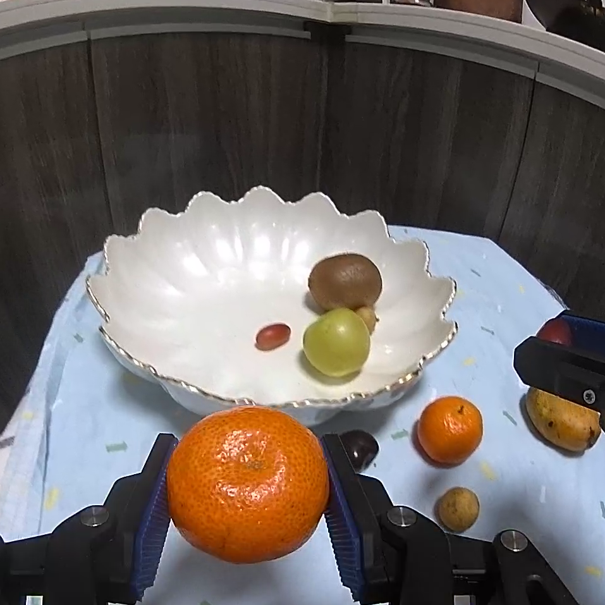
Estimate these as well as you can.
### Quick one: is the green fruit at (337, 341) under 20 millimetres wide?
no

### I'd like to know the distance between the kiwi at (341, 281) and the green fruit at (337, 341). Use a full sentence.
As the crow flies, the kiwi at (341, 281) to the green fruit at (337, 341) is 72 millimetres.

### Which is nearer to the camera, would you say: the green fruit at (337, 341) or the white scalloped bowl? Use a full sentence.
Checking the green fruit at (337, 341) against the white scalloped bowl, the one with less depth is the green fruit.

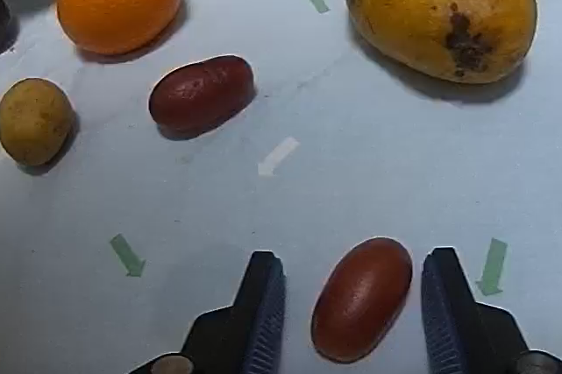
### Quick one: is the small red oval fruit at (365, 293) under 39 millimetres wide?
yes

### I'd like to know the distance between the small red oval fruit at (365, 293) and the mango at (442, 4). Use a full sentence.
As the crow flies, the small red oval fruit at (365, 293) to the mango at (442, 4) is 77 millimetres.

### Which is nearer to the camera, would you say: the small red oval fruit at (365, 293) or the mango at (442, 4)? Use a full sentence.
Checking the small red oval fruit at (365, 293) against the mango at (442, 4), the one with less depth is the small red oval fruit.

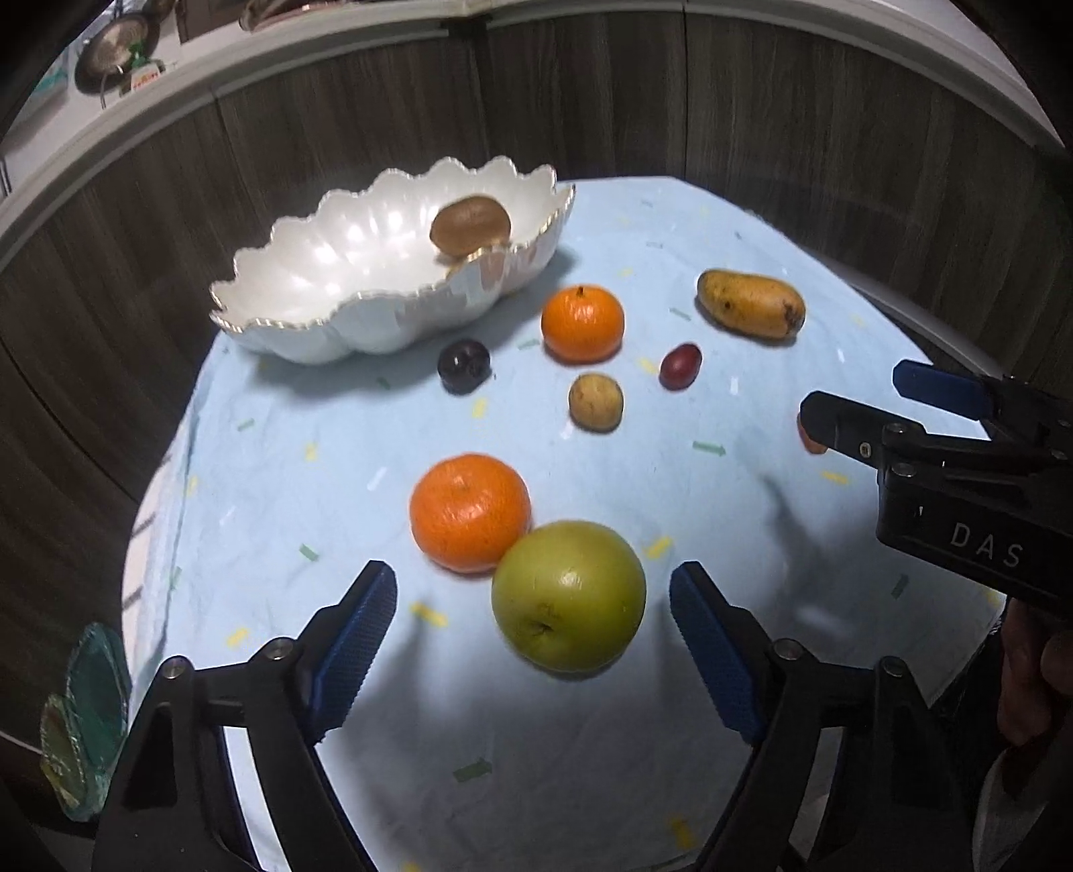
### Quick one: is the green apple under 70 millimetres wide?
yes

### I'd like to know the distance between the white scalloped bowl at (352, 277) and the green apple at (568, 585). Use a full sentence.
As the crow flies, the white scalloped bowl at (352, 277) to the green apple at (568, 585) is 339 millimetres.

### Which is nearer to the camera, would you say: the white scalloped bowl or the light blue cloth? Use a full sentence.
Checking the white scalloped bowl against the light blue cloth, the one with less depth is the light blue cloth.

